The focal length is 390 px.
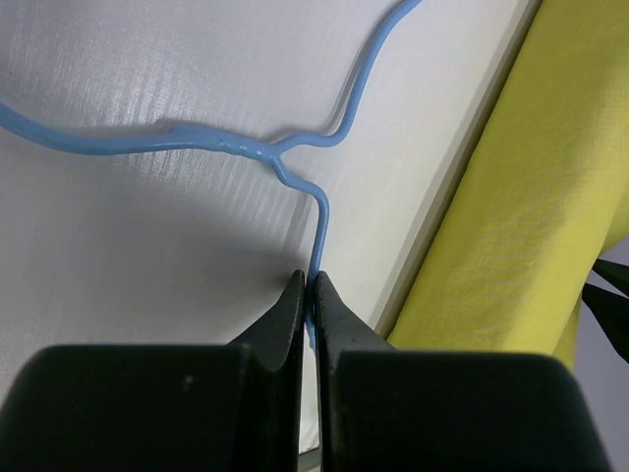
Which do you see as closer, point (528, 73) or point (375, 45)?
point (375, 45)

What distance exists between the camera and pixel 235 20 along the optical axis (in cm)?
9.6

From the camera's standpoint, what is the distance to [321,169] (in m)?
0.14

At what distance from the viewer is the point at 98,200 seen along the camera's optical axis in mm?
92

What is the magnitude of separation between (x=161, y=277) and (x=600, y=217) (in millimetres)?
194

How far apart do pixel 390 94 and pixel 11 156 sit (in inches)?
4.63

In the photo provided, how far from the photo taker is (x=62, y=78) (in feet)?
0.26

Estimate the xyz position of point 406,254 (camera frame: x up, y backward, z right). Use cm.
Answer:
(-0.8, -19.6, 4.6)

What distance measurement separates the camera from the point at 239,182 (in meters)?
0.12

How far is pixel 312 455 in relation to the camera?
0.673ft

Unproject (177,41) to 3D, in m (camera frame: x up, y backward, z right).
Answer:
(0.046, -0.090, -0.032)

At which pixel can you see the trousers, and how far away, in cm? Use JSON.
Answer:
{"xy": [521, 197], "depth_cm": 17.1}

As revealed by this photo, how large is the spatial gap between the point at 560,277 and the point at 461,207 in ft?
0.19

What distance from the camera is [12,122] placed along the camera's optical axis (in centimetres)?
7.5

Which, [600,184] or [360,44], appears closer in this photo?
[360,44]

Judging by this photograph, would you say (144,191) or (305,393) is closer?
(144,191)

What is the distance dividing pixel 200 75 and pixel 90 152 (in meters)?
0.03

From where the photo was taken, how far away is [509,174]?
0.18 m

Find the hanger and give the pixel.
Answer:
[227, 145]
